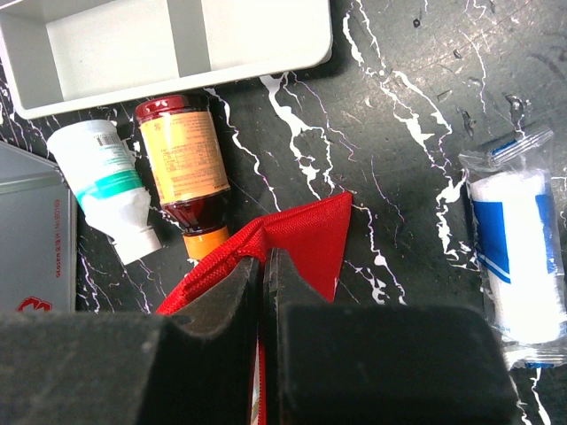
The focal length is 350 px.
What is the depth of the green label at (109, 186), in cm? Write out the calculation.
Physical size: about 4.2 cm
Endpoints: (77, 197), (138, 177)
Size in pixels = sqrt((138 - 77)^2 + (197 - 177)^2) = 64 px
Distance = focal length * physical size / size in pixels = 350 * 4.2 / 64 = 23.0 cm
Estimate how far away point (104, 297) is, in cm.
31.9
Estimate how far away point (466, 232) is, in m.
0.191
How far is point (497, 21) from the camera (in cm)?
16.3
